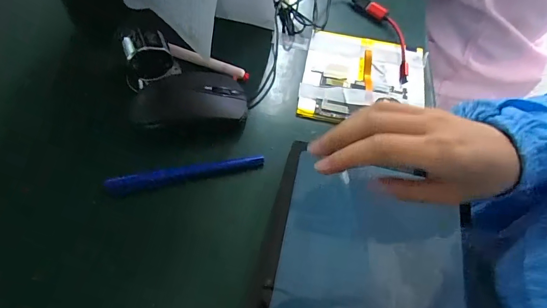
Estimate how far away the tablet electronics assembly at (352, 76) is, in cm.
38.7
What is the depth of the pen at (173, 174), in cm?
32.1
